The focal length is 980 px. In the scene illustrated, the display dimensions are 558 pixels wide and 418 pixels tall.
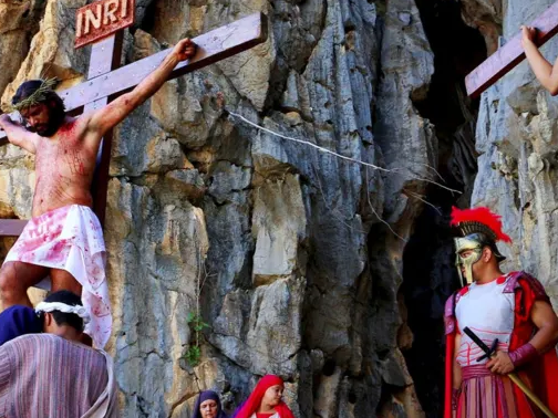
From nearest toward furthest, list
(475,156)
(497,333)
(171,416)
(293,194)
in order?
(497,333) < (171,416) < (293,194) < (475,156)

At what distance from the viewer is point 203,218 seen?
11.4 metres

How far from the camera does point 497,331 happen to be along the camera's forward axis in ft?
16.5

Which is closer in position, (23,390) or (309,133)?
(23,390)

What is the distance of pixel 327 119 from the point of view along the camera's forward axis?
43.6 feet

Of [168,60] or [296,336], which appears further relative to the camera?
[296,336]

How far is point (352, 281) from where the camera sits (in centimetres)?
1265

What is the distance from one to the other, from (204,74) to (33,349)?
8521 mm

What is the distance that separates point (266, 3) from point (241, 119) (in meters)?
1.90

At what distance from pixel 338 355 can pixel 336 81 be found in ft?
12.6

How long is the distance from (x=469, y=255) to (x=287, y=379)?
618cm

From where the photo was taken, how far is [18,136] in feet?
18.9

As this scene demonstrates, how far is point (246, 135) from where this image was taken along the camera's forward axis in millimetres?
12168

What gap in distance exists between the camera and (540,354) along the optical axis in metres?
4.92

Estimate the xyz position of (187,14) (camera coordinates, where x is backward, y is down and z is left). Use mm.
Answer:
(-12906, -2587, 1213)

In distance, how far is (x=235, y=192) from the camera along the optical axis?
12.0 m

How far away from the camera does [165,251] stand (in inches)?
434

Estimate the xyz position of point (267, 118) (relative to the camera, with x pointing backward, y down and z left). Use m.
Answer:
(-12.51, -1.15, 0.15)

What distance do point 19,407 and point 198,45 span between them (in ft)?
7.44

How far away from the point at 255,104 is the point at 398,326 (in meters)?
3.82

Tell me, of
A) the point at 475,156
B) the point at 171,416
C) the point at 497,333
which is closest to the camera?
the point at 497,333

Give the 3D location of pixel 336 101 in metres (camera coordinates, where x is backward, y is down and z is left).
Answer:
(-13.61, -1.49, -0.78)

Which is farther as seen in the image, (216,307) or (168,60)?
(216,307)
